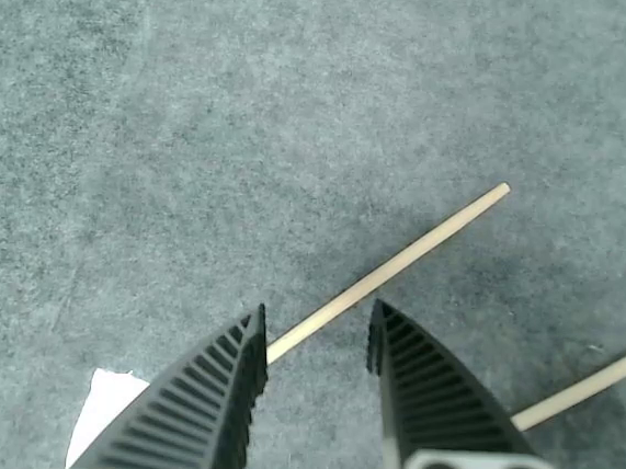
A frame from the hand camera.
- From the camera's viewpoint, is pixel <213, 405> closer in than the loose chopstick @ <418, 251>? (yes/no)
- Yes
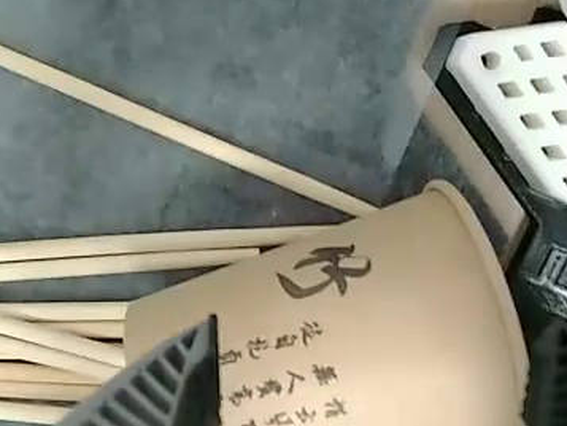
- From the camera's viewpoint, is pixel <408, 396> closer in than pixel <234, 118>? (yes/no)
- Yes
